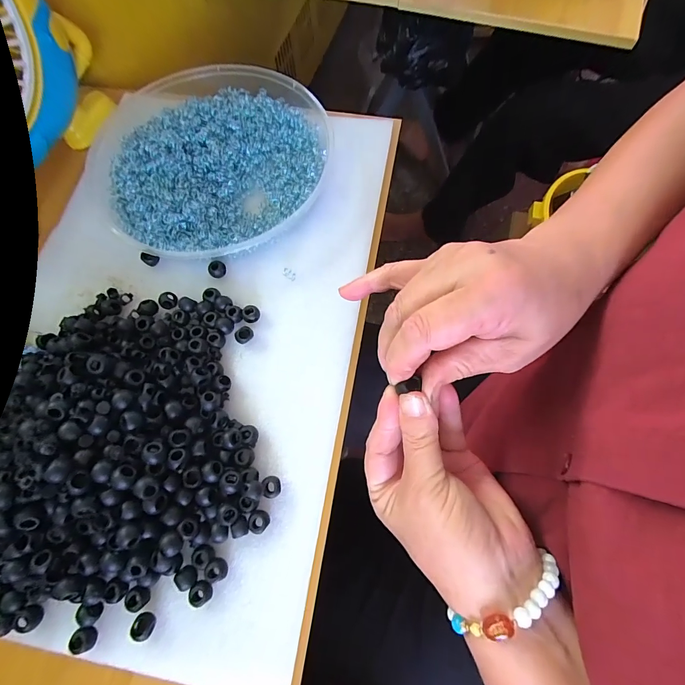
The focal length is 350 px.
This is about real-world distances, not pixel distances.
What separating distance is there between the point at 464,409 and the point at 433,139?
100.3cm

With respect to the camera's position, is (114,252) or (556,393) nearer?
(556,393)

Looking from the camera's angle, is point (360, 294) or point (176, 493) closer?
point (360, 294)

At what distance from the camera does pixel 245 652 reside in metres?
0.245

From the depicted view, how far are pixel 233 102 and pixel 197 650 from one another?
0.513 m

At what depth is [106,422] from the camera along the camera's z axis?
259 mm

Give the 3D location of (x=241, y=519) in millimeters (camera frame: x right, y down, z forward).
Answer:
(-76, 132, 265)

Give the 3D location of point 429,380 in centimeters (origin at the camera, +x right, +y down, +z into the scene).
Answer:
(4.9, 2.1, 19.7)

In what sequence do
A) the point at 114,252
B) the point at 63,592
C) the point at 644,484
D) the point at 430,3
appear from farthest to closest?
the point at 430,3, the point at 114,252, the point at 63,592, the point at 644,484

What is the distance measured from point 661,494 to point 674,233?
0.486 ft

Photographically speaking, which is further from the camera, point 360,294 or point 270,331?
point 270,331

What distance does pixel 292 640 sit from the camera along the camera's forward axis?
247mm

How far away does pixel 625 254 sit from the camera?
208 mm

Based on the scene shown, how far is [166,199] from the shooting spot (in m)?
0.343

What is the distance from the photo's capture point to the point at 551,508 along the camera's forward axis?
0.707 ft

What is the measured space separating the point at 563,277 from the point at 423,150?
1034 millimetres

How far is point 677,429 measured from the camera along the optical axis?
0.493 ft

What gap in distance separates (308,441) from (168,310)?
181mm

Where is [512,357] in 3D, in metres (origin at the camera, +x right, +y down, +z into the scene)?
(0.093, 0.008, 0.195)

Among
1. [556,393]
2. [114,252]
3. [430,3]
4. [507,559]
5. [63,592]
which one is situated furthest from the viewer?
[430,3]

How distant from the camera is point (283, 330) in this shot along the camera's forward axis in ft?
1.065

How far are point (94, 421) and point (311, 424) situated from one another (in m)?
0.159

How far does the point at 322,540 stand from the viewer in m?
0.273
